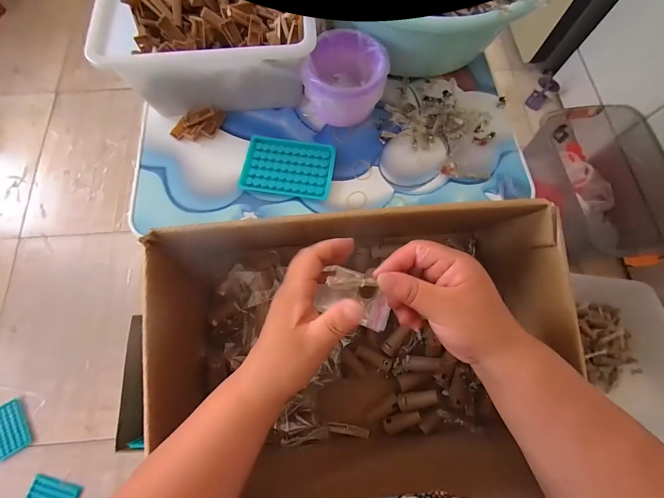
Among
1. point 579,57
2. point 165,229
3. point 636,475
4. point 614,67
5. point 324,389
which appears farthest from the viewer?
point 579,57

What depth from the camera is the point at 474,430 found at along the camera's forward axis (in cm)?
35.4

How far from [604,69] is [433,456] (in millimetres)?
1311

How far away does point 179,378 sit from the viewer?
12.38 inches

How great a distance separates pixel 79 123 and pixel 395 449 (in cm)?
148.9

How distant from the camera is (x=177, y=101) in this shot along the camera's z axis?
45.8cm

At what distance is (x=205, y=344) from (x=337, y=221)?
0.23 metres

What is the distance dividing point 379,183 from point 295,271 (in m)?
0.25

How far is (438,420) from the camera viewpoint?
0.37 meters

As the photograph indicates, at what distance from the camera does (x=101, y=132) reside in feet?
3.67

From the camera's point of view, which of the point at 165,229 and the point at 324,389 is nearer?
the point at 165,229

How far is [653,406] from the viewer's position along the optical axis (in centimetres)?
75.7

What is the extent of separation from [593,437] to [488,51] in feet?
4.83

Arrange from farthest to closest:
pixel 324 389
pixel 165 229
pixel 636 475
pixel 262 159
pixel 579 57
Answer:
1. pixel 579 57
2. pixel 262 159
3. pixel 324 389
4. pixel 165 229
5. pixel 636 475

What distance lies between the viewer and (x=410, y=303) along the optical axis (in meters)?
0.23

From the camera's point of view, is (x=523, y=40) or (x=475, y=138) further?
(x=523, y=40)

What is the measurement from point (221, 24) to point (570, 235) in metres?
0.97

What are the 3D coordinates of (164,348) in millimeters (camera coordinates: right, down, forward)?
(-168, 100, 293)

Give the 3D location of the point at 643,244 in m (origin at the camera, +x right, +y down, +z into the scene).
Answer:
(0.936, -0.013, 0.878)

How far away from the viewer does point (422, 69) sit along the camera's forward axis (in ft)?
1.57

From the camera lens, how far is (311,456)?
0.35 m

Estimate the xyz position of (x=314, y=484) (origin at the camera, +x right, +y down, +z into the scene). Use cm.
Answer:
(-1.9, 25.1, 31.2)
